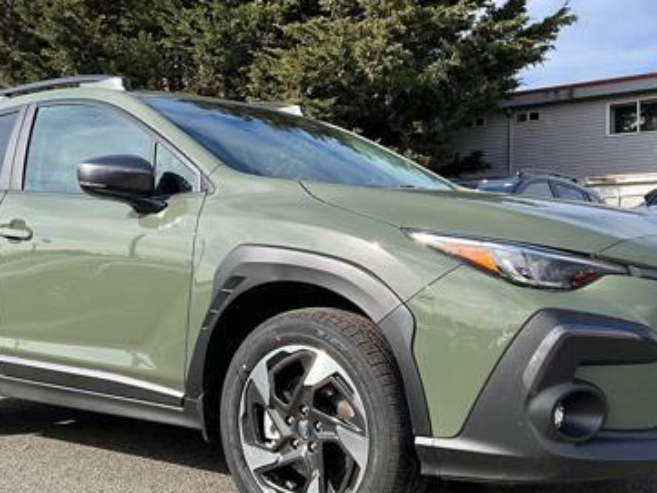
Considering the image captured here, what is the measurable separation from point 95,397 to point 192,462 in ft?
2.29

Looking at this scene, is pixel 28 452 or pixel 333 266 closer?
pixel 333 266

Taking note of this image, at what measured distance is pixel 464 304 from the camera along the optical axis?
9.00ft

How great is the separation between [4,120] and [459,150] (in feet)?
76.2

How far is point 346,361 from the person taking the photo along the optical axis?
2904mm

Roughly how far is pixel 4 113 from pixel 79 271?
121 centimetres

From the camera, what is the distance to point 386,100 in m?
22.4

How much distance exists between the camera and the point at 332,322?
9.73ft

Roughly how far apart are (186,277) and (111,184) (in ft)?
1.44

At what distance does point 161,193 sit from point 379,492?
4.61 ft

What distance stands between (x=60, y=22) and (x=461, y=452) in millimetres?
24129

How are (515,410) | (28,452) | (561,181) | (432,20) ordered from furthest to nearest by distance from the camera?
(432,20) > (561,181) > (28,452) > (515,410)

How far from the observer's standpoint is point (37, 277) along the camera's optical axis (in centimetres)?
378

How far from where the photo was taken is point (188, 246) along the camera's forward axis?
3318mm

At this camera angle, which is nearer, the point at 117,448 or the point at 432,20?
the point at 117,448

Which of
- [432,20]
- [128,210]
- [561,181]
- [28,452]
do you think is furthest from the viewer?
[432,20]

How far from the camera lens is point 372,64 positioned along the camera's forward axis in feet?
69.2

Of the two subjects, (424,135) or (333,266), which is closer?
(333,266)

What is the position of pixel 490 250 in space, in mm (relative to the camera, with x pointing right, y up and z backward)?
(486, -11, -2780)

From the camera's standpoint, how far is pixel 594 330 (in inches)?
105

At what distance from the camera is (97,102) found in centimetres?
396

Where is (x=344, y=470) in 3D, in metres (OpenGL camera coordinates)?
(0.05, -0.73, -3.01)

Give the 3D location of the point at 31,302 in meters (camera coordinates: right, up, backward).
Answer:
(-1.23, -0.23, -3.81)
